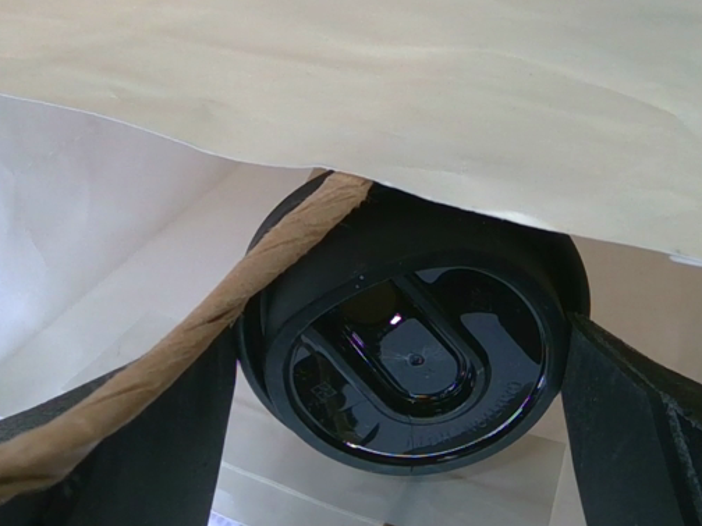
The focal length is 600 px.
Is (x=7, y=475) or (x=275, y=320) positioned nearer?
(x=7, y=475)

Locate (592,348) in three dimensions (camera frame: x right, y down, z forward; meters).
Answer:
(0.050, 0.018, 0.121)

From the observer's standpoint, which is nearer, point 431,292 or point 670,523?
point 670,523

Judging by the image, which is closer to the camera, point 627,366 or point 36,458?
point 36,458

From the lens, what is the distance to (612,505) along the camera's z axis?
11.0 centimetres

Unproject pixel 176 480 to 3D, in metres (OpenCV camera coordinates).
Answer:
(-0.031, 0.039, 0.111)

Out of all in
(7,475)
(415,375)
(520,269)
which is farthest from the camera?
(415,375)

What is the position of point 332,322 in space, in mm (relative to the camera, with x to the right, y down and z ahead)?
(-4, 13, 131)

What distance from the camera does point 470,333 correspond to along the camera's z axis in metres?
0.13

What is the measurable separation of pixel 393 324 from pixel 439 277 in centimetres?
1.5

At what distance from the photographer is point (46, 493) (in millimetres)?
72

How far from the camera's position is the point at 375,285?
0.13m

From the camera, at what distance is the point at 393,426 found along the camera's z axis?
14.4 centimetres

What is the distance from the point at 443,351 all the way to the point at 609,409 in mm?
37

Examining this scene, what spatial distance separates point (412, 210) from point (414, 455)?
65 millimetres

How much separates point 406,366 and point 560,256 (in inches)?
1.68

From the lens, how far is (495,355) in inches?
5.21

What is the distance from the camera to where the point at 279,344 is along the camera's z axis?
126 mm

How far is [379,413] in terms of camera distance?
0.14 meters

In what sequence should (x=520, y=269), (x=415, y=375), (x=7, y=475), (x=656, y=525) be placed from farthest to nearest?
(x=415, y=375) > (x=520, y=269) > (x=656, y=525) > (x=7, y=475)

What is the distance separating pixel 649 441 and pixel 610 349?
0.03 meters

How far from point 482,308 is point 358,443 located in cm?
4.8

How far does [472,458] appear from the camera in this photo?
5.79 inches
